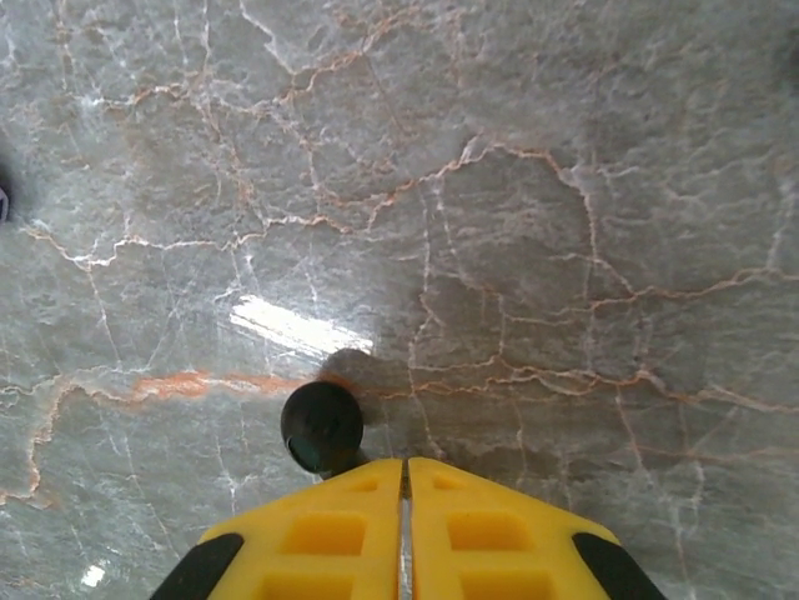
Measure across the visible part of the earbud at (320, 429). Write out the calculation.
Actual size: about 1.5 cm
Edge pixels: (285, 444), (361, 412)
Size in the image = sqrt((361 - 285)^2 + (444 - 412)^2) = 82 px
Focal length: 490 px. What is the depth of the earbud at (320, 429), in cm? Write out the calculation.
Distance = focal length * actual size / size in the image = 490 * 1.5 / 82 = 9.0 cm
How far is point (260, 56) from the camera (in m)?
0.077
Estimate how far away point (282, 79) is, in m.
0.077
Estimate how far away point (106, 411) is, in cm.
11.3
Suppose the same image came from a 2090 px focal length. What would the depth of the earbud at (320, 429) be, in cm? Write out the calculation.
Distance = focal length * actual size / size in the image = 2090 * 1.5 / 82 = 38.2 cm
